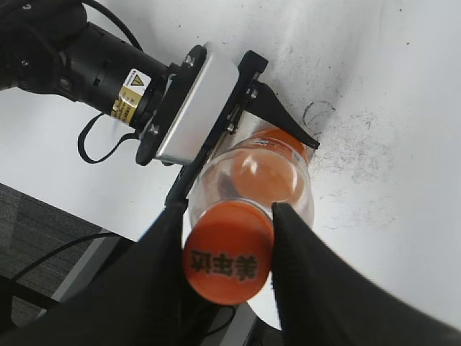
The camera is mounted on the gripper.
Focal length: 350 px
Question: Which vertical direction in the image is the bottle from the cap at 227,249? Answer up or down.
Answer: Up

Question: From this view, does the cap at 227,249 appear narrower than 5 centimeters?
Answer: Yes

